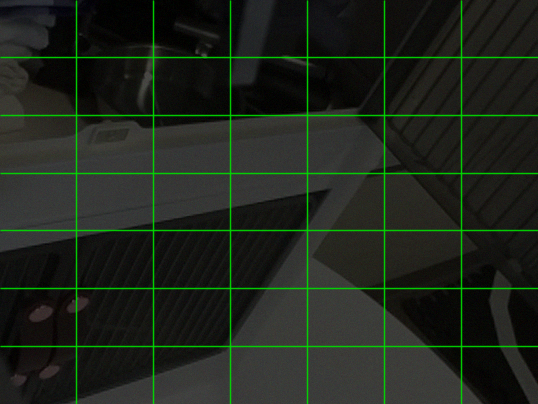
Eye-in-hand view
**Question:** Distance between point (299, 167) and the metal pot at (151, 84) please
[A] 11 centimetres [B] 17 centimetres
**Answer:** [A] 11 centimetres

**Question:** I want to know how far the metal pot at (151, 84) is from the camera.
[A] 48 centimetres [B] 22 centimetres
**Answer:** [A] 48 centimetres

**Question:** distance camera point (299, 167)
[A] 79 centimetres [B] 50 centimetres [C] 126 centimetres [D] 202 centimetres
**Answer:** [B] 50 centimetres

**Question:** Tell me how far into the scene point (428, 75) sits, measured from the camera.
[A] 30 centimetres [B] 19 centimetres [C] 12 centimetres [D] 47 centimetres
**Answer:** [D] 47 centimetres

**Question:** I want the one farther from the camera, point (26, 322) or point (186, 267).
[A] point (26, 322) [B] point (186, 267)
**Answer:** [B] point (186, 267)

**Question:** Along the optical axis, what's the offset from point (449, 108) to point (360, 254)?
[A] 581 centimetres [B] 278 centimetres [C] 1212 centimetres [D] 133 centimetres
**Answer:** [D] 133 centimetres

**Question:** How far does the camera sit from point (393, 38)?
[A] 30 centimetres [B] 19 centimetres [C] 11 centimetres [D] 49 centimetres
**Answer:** [D] 49 centimetres

